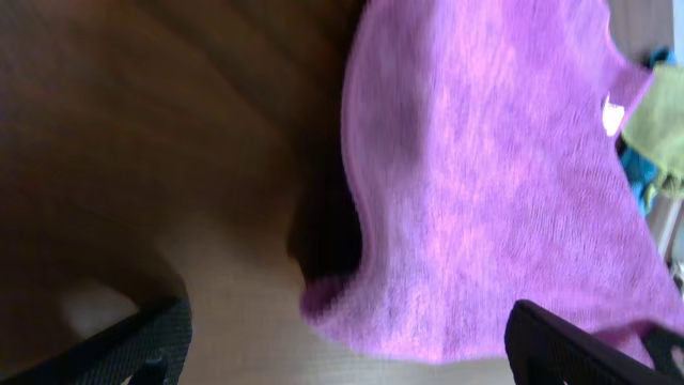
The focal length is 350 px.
(1) Guess how far the spot at pixel column 591, row 276 is from the lens. [cm]
Solution: 22.2
(2) Under 6 centimetres from the camera, the spot at pixel column 271, row 362? Reply YES or NO.
Solution: NO
(3) What's the camera depth reading for the spot at pixel column 544, row 266? [cm]
Solution: 21.4
(4) am i right that the spot at pixel column 433, row 113 is further from camera than the spot at pixel column 17, row 350
Reply YES or NO.
Solution: YES
(5) Checking: how far is the spot at pixel column 168, row 85 from my camera right now? [cm]
Solution: 8.3
(6) Measure the straight-line distance from the spot at pixel column 17, row 350 to the spot at pixel column 160, row 307. [cm]
Solution: 2.9
